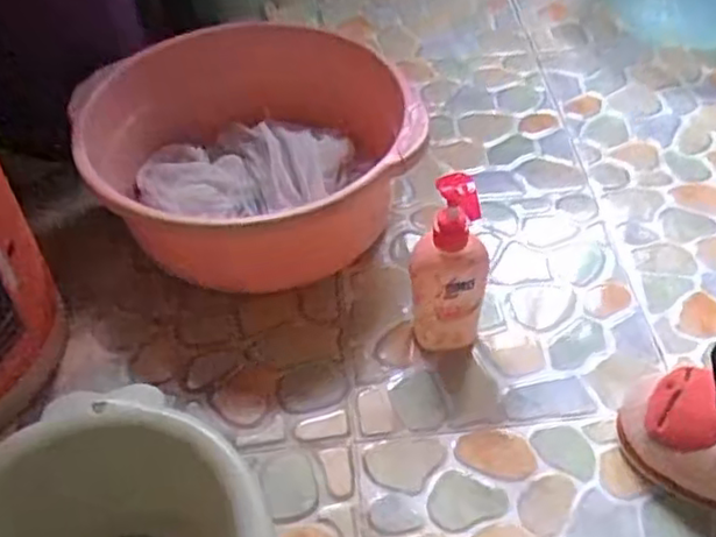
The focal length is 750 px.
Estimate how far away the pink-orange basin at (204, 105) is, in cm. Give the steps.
Edge pixels: (72, 137), (428, 137)
Actual size ≈ 37.5 cm
Size in the image = 428 - 72 = 356 px
Depth = focal length × actual size / size in the image = 750 × 37.5 / 356 = 79.0 cm
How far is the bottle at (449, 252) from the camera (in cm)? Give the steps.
Edge pixels: (450, 172), (450, 352)
Actual size ≈ 15.6 cm
Size in the image = 352 - 172 = 180 px
Depth = focal length × actual size / size in the image = 750 × 15.6 / 180 = 65.0 cm
